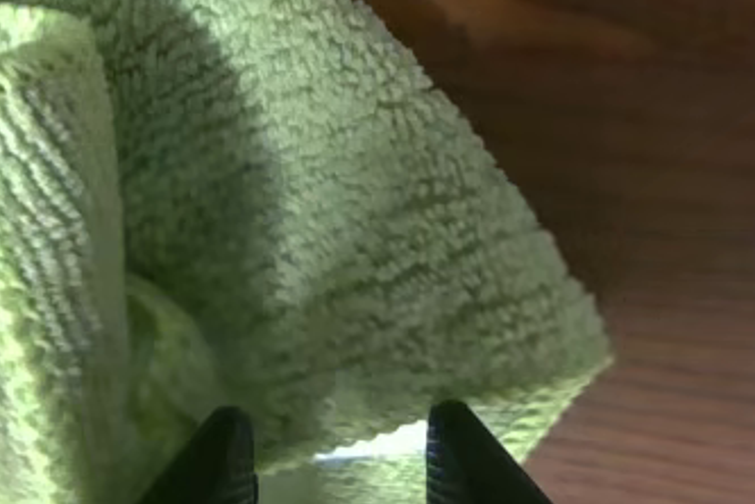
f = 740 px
In which lateral direction, left or right, does the green cloth at (10, 230) sit relative to the gripper?
Options: right | left
Answer: left
In the direction the gripper is pointing, how far off is the green cloth at (10, 230) in inches?
Answer: 0.2 inches
Where is the green cloth at (10, 230) vertically relative to where my hand is pointing, in the wrist camera image?
Options: down 1.2 inches | up 1.2 inches
Answer: up 1.2 inches
